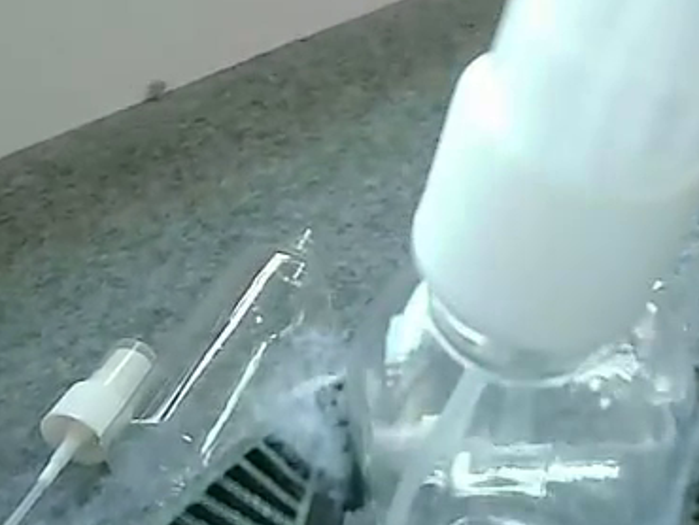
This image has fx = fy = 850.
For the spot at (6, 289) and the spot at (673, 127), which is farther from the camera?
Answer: The spot at (6, 289).
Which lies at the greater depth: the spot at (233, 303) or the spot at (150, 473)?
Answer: The spot at (233, 303).
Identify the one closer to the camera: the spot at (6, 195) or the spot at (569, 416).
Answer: The spot at (569, 416).
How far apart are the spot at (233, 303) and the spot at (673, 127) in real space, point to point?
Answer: About 0.278 m.
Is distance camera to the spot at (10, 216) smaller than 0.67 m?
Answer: Yes.
